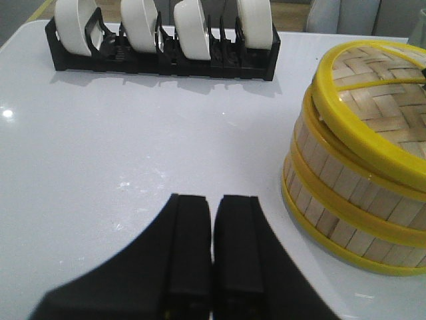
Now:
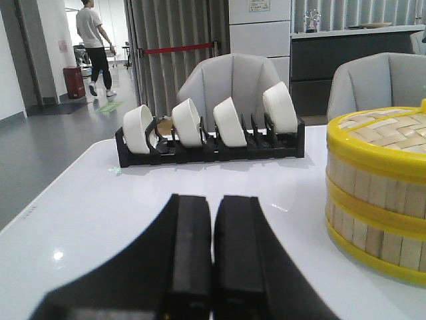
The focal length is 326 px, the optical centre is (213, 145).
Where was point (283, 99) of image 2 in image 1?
[261, 9]
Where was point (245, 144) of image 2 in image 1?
[208, 58]
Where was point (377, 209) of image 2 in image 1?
[339, 199]
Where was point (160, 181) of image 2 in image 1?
[104, 97]
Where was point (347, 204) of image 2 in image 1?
[308, 181]
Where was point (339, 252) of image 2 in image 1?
[289, 218]
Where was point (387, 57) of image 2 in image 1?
out of view
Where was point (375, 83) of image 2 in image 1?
out of view
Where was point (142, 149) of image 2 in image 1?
[82, 49]
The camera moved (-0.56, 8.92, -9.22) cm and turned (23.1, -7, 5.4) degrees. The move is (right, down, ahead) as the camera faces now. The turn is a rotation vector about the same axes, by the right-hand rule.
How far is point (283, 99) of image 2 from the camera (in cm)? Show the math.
In image 1: (261, 9)
Lens distortion: small
Corrected for the turn = (261, 9) rotated by (-23.1, 7, -5.4) degrees = (291, 141)
Parallax in y = 141 - 99 = 42 px
Pixels from centre = 141 - 145 = -4 px
Depth = (focal length × move down - pixels from centre × move ahead) / parallax = (326 × 8.92 - (-4) × (-9.22)) / 42 = (2907.92 - 36.88) / 42 = 2871.04 / 42 = 68.4 cm
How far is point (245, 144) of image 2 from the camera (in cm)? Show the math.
In image 1: (208, 58)
Lens distortion: small
Corrected for the turn = (208, 58) rotated by (-23.1, 7, -5.4) degrees = (246, 191)
Parallax in y = 191 - 144 = 47 px
Pixels from centre = 191 - 145 = 46 px
Depth = (focal length × move down - pixels from centre × move ahead) / parallax = (326 × 8.92 - 46 × (-9.22)) / 47 = (2907.92 - (-424.12)) / 47 = 3332.04 / 47 = 70.9 cm
